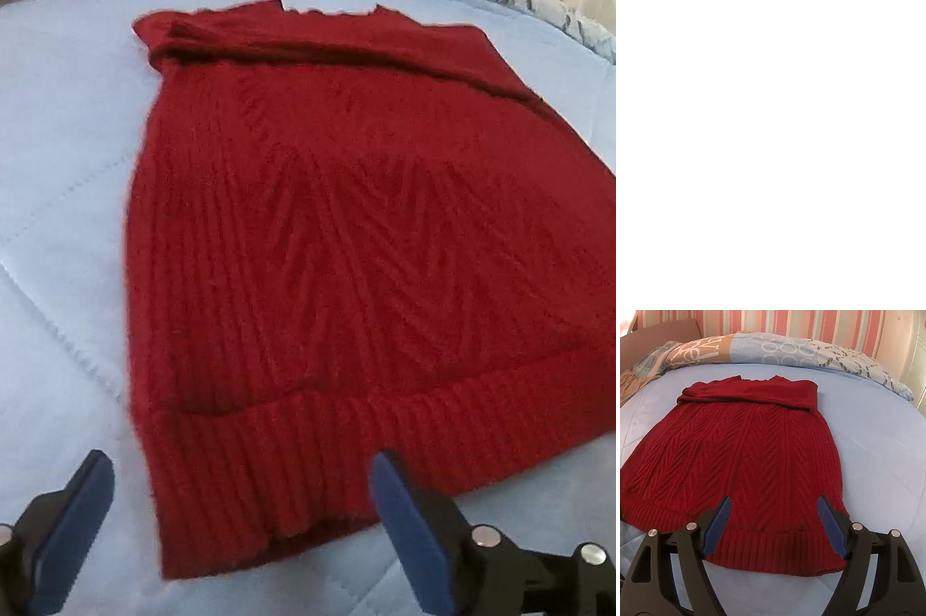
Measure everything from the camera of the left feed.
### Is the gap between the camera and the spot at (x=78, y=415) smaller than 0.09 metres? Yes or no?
no

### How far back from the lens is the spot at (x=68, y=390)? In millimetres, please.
The depth is 146 millimetres.

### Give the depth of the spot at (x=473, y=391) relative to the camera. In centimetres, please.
The camera is 16.6 centimetres from the spot at (x=473, y=391).

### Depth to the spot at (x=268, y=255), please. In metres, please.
Looks like 0.184 metres.

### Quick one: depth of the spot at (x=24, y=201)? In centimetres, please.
Roughly 19.5 centimetres.

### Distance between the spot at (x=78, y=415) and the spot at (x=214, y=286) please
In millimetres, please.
approx 77 millimetres

